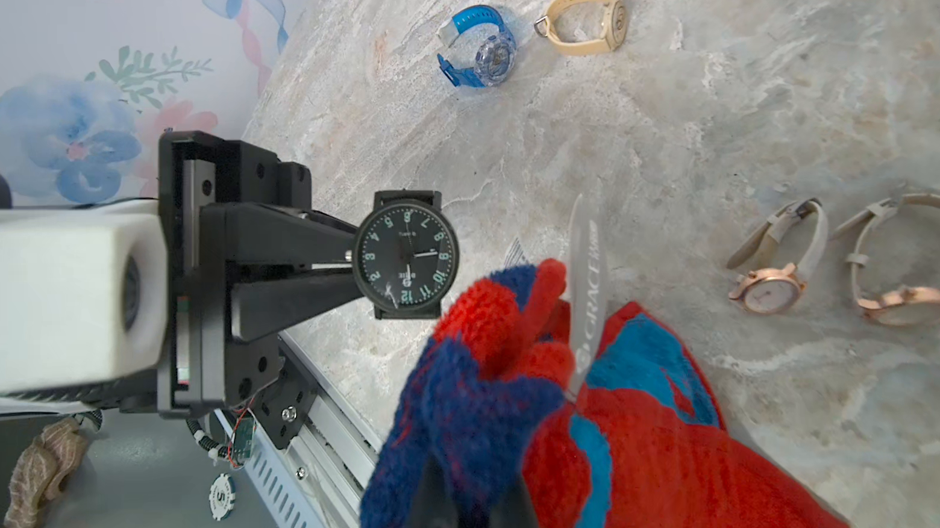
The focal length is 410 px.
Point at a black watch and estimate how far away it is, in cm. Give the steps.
Position in the image: (406, 255)
Edges: (352, 255), (459, 255)
Apparent span = 459 - 352 = 107 px
Physical span ≈ 3.9 cm
Distance from the camera = focal length · physical span / apparent span = 410 · 3.9 / 107 = 14.9 cm
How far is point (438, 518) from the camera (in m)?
0.066
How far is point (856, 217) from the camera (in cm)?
22.2
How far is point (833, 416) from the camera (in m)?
0.215
